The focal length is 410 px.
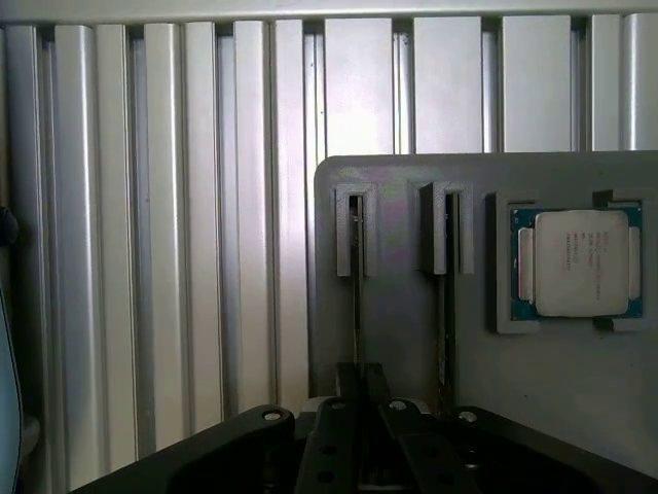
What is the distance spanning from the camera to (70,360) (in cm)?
18.3

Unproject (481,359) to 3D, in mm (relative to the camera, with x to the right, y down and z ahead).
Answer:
(67, 47, 175)

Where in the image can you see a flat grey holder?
[401,308]

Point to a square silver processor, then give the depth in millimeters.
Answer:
[582,262], 160 millimeters

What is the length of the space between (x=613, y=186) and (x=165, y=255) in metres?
0.199

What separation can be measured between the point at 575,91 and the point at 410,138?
78 millimetres

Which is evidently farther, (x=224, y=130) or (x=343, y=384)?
(x=224, y=130)

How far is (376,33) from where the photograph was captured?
0.178 meters

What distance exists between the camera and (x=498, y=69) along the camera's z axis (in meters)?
0.181

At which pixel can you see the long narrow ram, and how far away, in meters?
(358, 300), 0.171 meters

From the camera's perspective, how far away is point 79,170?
0.181 metres

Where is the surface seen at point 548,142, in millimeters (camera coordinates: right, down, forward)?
(98, -48, 178)

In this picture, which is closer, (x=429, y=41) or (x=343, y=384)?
(x=343, y=384)

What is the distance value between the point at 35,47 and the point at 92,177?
63 millimetres

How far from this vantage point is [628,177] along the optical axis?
0.173 meters

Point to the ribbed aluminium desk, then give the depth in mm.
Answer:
(154, 258), 182 mm

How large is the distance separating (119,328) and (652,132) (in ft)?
0.837

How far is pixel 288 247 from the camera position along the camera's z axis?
0.596ft

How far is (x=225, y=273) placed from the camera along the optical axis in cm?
18.4

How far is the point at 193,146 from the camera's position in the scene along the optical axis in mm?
181
